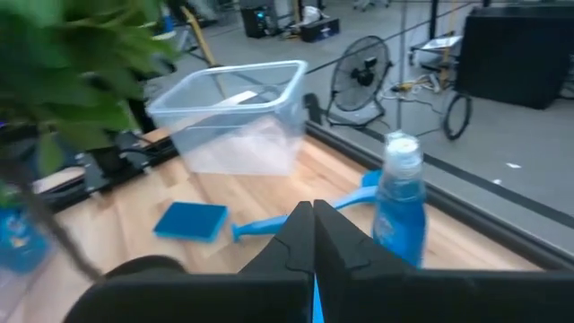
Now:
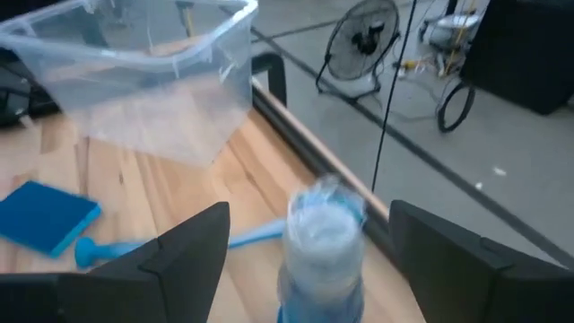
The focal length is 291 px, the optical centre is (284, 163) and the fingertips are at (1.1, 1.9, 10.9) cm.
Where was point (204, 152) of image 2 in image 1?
[284, 166]
